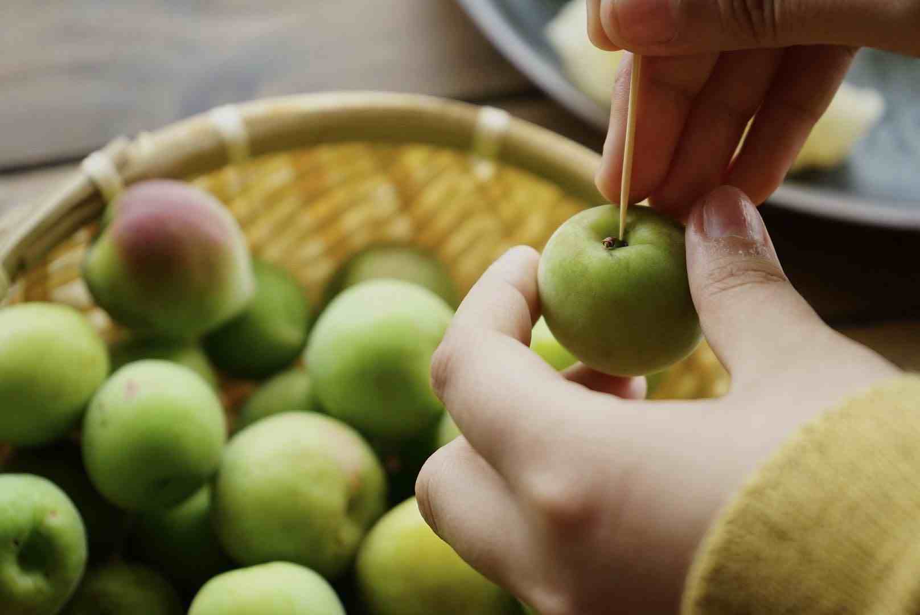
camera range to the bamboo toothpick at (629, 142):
316 mm
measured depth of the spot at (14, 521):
362 mm
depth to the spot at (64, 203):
435 mm
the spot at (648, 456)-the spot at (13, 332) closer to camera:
the spot at (648, 456)
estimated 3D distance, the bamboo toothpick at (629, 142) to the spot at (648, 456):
83 mm
